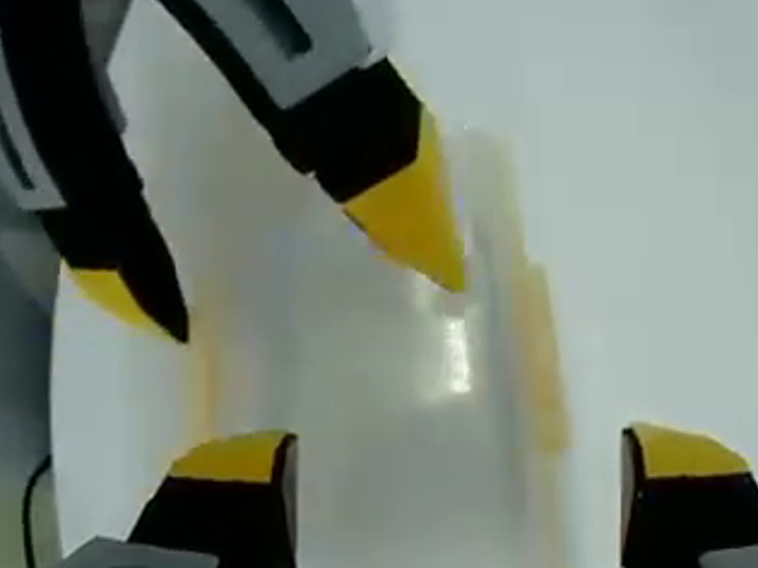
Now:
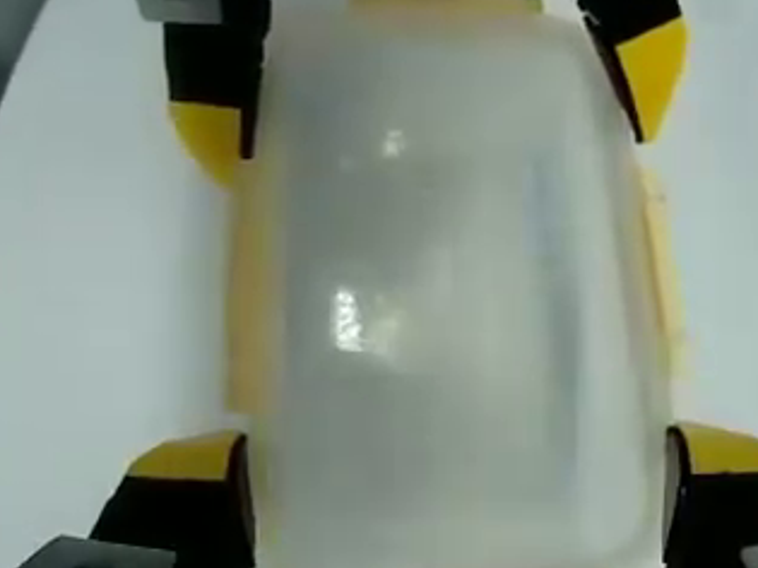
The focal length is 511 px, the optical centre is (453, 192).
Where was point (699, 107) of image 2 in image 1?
out of view
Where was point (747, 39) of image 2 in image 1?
out of view
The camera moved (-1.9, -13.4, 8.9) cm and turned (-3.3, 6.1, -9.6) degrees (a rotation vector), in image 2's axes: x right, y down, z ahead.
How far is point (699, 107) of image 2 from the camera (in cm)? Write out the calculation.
In image 1: out of view, so can't triangulate
Depth by eye ≈ 25.3 cm
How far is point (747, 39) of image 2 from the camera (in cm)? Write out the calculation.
In image 1: out of view, so can't triangulate
Depth by eye ≈ 28.7 cm
